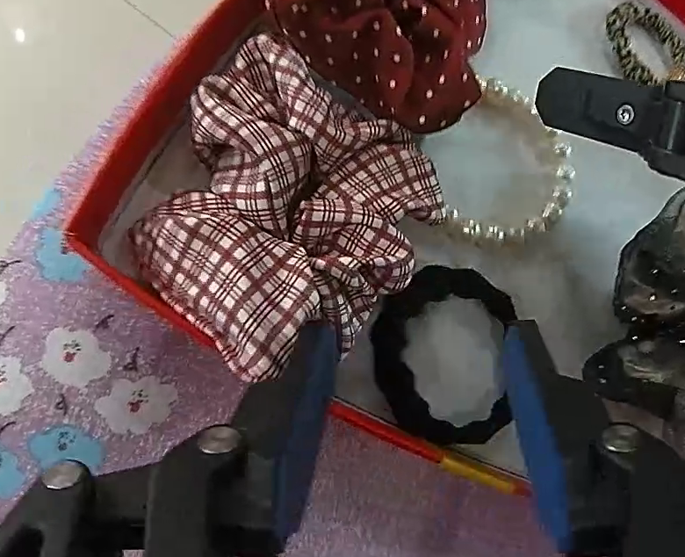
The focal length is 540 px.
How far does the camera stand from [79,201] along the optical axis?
12.2cm

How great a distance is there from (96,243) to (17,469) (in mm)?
75

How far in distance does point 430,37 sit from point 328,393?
0.102 meters

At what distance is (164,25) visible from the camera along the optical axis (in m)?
0.994

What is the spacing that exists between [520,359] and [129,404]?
10.9 cm

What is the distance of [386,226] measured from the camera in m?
0.142

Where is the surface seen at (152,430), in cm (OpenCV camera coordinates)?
(-5.6, 4.5, 14.8)

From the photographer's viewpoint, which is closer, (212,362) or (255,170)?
(255,170)

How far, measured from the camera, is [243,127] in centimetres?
13.2

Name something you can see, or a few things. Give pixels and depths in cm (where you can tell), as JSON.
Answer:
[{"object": "black hair tie", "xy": [444, 357]}, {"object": "pearl bracelet", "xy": [515, 171]}, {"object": "red-rimmed tray", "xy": [558, 34], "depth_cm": 20.9}]

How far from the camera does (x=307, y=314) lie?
12.6cm

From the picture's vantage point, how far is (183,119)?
151 millimetres

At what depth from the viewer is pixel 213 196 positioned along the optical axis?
13.5 centimetres

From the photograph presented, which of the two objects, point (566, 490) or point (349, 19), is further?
point (349, 19)

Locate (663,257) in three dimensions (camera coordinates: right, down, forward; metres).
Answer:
(0.112, -0.004, 0.167)

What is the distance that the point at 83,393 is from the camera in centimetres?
14.4

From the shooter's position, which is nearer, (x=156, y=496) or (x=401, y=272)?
(x=156, y=496)

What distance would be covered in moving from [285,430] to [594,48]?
0.221 m
